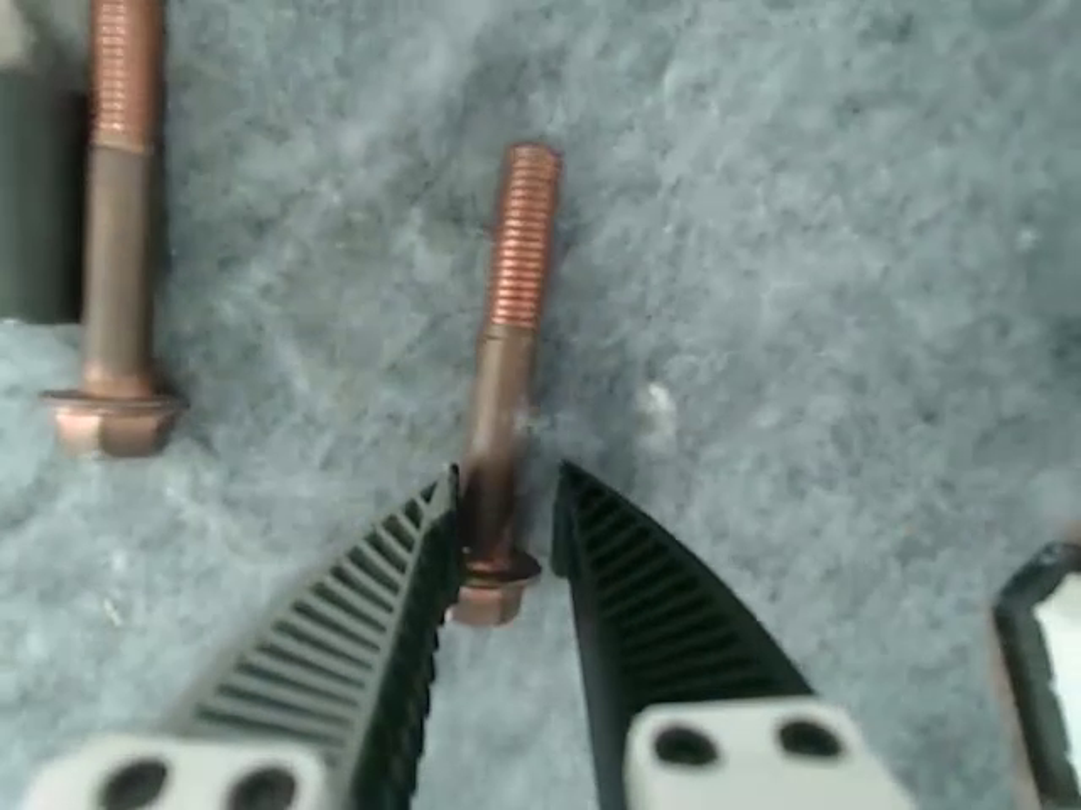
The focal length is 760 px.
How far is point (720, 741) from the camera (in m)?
0.074
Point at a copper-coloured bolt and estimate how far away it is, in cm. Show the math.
Pixel: (500, 569)
Opposite edges: (494, 624), (525, 144)
Span in pixels = √((525 − 494)² + (624 − 144)²) = 481 px
Real span ≈ 7.4 cm
Depth = focal length × real span ÷ span in pixels = 760 × 7.4 ÷ 481 = 11.7 cm
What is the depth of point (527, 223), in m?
0.115
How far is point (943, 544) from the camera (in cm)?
13.1
